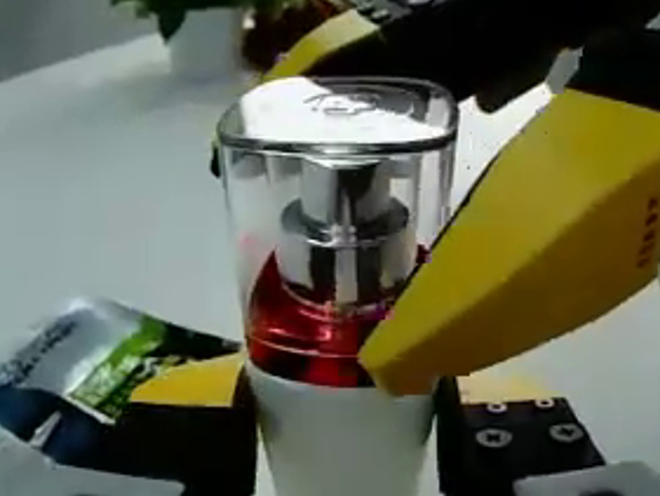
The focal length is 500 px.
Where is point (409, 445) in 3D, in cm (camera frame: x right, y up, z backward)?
(1.7, -4.4, -10.4)

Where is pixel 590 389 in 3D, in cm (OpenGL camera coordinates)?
(13.1, -7.8, -22.5)

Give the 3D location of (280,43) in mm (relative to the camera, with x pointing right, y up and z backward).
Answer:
(-90, 365, -841)

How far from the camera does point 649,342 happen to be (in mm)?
244

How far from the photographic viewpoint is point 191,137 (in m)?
0.558

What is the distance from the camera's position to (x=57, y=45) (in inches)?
91.54

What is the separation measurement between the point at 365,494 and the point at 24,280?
0.299 metres

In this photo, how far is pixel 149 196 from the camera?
0.425 meters

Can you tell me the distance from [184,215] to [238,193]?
1.083 ft

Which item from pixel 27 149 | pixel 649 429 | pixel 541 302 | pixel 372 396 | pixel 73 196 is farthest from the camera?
pixel 27 149

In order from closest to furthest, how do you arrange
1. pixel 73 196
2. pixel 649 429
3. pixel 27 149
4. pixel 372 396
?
pixel 372 396 < pixel 649 429 < pixel 73 196 < pixel 27 149

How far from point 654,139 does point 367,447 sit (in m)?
0.079

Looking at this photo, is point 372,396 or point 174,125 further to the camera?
point 174,125

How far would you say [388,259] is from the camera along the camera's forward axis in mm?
82

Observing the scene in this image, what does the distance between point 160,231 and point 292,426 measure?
0.990ft

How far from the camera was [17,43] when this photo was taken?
234.2 cm

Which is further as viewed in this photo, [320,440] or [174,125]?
[174,125]

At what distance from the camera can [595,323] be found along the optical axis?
0.265 m

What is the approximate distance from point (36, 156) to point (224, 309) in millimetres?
383

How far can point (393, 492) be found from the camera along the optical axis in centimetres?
11.2

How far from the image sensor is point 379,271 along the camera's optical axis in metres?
0.083

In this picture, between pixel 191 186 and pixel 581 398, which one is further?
pixel 191 186

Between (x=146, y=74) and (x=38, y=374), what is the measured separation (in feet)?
2.609
